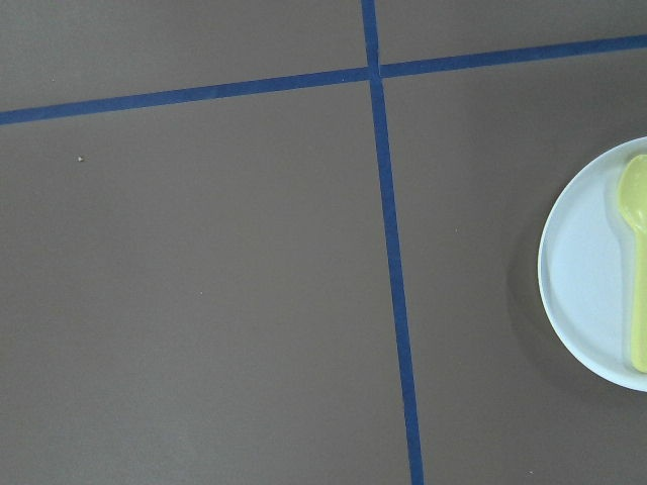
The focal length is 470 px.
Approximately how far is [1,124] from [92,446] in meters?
0.269

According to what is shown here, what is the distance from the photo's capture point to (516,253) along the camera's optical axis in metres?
0.364

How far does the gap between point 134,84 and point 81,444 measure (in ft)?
0.963

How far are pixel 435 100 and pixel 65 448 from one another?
0.407m

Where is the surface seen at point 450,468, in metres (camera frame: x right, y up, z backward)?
(0.101, -0.178, -0.373)

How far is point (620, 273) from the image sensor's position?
0.356m

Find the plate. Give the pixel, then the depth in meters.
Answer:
(580, 293), 0.357 meters

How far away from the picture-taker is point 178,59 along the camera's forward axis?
36.3 centimetres

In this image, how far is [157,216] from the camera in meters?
0.370

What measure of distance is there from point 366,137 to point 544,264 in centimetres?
16.5

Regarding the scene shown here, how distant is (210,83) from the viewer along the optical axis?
1.192 feet

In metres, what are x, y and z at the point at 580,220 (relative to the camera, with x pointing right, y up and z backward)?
(0.194, 0.018, -0.353)

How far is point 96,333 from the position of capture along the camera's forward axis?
37.7 centimetres

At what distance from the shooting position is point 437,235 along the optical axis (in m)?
0.364

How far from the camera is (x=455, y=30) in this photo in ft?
1.164
